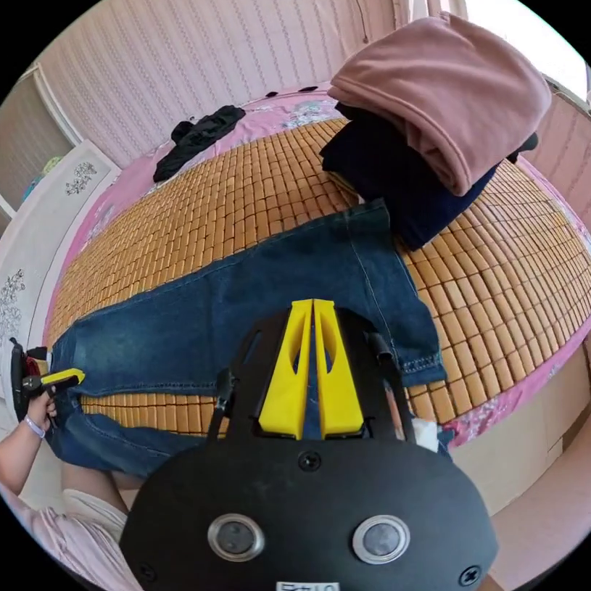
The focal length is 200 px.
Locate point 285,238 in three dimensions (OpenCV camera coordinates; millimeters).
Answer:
(-17, -91, 320)

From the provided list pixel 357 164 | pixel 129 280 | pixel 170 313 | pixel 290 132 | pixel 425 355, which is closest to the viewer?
pixel 425 355

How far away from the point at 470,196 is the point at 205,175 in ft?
2.225

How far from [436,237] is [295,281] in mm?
234

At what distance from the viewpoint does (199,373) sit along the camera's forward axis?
0.875ft

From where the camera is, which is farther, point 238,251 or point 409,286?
point 238,251

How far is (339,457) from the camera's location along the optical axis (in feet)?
0.139

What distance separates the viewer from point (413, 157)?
19.6cm

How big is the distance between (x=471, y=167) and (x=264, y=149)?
580 mm

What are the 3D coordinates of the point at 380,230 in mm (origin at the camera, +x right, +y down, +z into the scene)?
(124, -96, 275)

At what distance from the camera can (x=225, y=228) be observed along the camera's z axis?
1.302 ft

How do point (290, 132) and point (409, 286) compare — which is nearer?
point (409, 286)

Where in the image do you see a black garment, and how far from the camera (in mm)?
(197, 135), 695 mm

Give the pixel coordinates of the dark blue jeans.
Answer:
[200,315]

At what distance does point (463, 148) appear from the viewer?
0.134 metres

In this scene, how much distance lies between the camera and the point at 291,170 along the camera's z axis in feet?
1.443

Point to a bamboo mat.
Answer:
[513,273]

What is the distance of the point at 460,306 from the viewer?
0.700 feet

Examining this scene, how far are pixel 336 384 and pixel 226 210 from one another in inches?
17.94

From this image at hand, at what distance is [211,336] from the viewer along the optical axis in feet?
0.939
